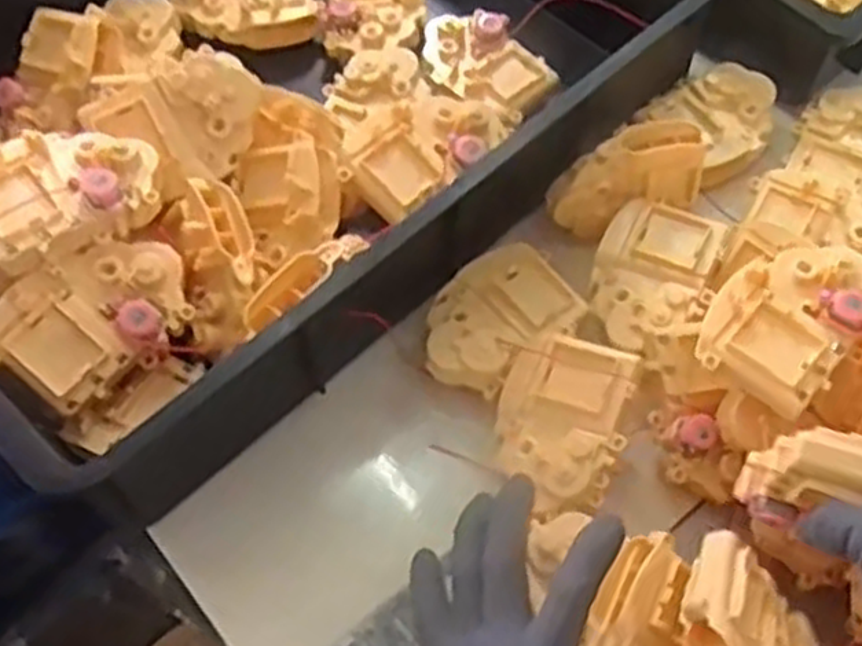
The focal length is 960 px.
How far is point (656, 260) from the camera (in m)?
0.558
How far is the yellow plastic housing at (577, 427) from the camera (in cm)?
53.2
